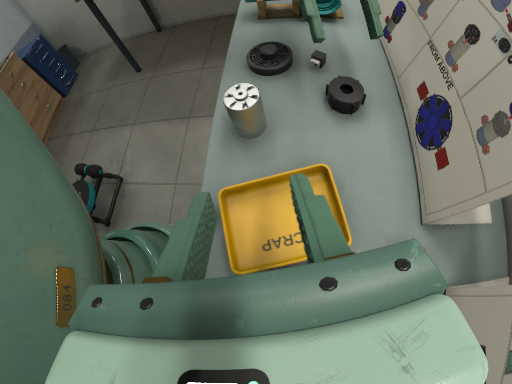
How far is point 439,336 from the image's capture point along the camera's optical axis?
0.111ft

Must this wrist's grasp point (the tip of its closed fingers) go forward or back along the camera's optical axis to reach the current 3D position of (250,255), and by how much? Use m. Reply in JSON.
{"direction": "forward", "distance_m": 0.104}

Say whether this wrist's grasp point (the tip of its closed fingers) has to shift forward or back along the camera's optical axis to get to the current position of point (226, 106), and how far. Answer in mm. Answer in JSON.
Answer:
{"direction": "forward", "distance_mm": 103}

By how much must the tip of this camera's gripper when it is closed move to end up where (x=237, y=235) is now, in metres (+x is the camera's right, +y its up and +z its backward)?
(-0.018, -0.044, -0.113)

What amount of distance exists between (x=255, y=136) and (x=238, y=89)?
0.067 meters

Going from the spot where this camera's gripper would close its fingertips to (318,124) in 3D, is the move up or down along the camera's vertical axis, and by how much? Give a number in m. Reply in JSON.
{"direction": "up", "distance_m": 0.089}

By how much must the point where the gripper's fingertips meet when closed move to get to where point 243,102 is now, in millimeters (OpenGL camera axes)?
(-11, 100, -100)

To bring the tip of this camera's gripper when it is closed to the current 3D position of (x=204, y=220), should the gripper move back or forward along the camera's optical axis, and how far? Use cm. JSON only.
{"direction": "back", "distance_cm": 2.4}

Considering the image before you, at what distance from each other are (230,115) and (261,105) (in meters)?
0.037

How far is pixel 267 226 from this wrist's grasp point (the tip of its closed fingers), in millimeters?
117

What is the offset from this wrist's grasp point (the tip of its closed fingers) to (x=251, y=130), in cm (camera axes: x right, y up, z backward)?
(-0.3, 7.7, -13.5)

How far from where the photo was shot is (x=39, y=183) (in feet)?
0.565

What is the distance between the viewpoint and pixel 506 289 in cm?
12.4

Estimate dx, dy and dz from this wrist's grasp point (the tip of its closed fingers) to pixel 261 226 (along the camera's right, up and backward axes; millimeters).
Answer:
(9, -34, -112)

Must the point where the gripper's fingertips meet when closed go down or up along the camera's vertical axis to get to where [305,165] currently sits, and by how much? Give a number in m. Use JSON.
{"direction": "up", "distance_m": 0.034}

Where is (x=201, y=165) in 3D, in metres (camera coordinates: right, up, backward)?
(-0.272, 0.132, -1.205)

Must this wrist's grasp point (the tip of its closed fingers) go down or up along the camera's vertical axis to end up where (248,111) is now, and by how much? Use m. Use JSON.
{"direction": "up", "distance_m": 0.089}

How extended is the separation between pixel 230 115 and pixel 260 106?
0.035 metres

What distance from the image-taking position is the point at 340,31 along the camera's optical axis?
351 mm

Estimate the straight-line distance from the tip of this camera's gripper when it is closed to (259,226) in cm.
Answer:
11.8
